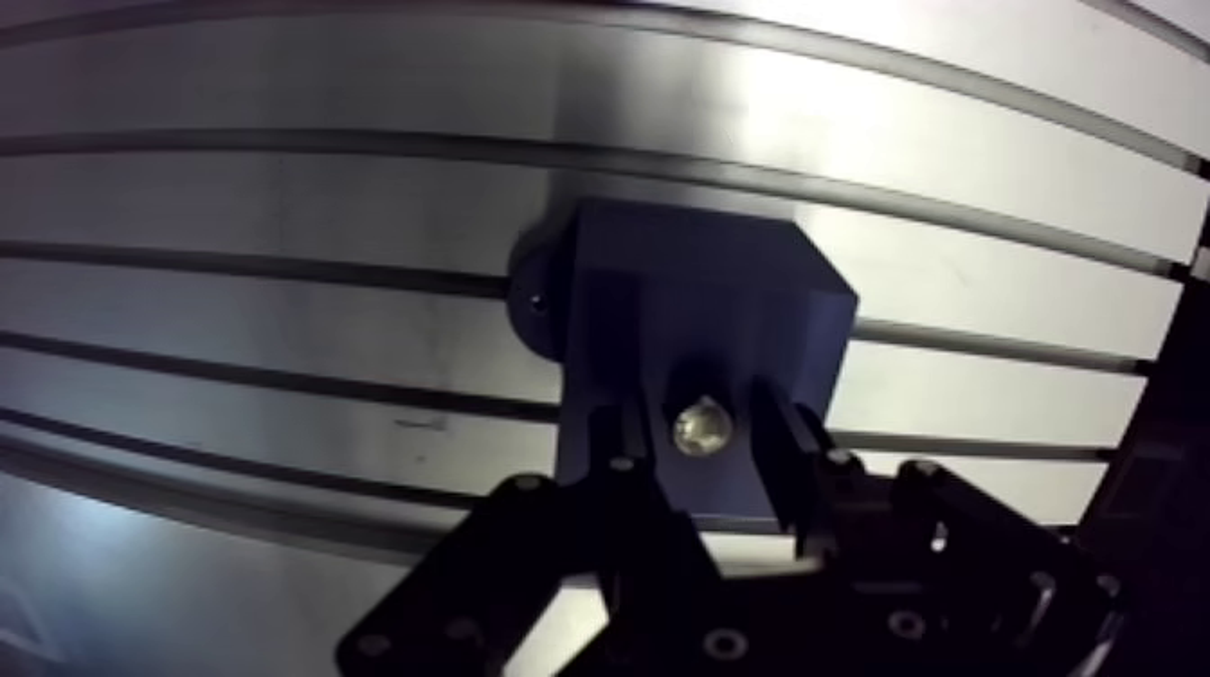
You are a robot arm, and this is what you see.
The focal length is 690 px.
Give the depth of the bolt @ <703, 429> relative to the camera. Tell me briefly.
Around 17.6 cm.
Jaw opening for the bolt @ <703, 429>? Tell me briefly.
1.6 cm
